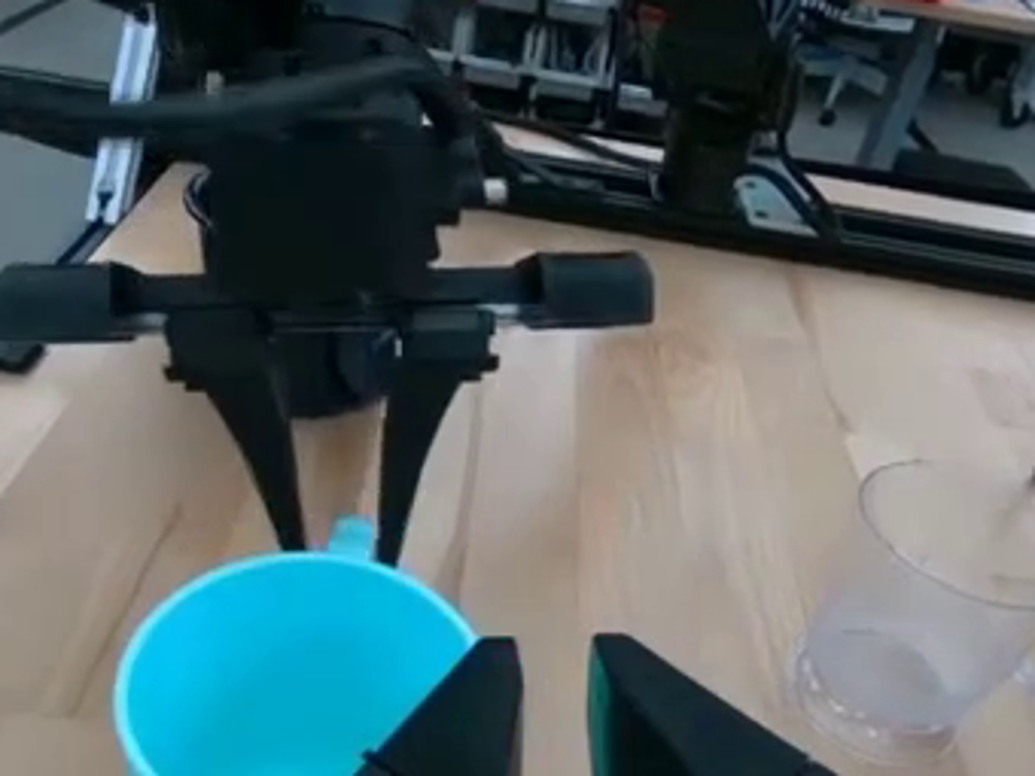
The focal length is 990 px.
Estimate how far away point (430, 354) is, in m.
0.272
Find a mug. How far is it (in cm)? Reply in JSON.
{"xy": [872, 698], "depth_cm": 34.3}
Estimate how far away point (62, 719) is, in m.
0.314
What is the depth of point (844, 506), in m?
0.461
